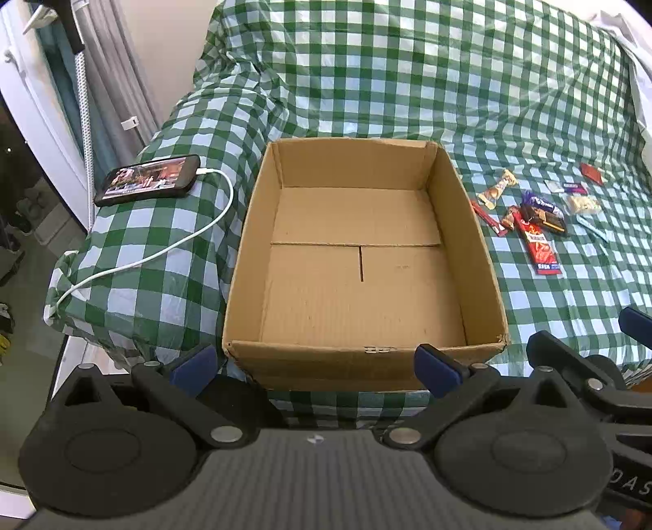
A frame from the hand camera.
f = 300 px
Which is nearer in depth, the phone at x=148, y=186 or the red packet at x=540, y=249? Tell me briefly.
The phone is the nearer one.
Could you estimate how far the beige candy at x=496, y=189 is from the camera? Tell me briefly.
503 mm from the camera.
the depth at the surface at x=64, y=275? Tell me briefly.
Somewhere near 258 mm.
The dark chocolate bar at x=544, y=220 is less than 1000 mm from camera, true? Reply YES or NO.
YES.
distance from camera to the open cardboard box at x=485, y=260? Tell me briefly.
Depth: 298 mm.
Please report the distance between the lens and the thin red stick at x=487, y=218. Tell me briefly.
I'd say 484 mm.
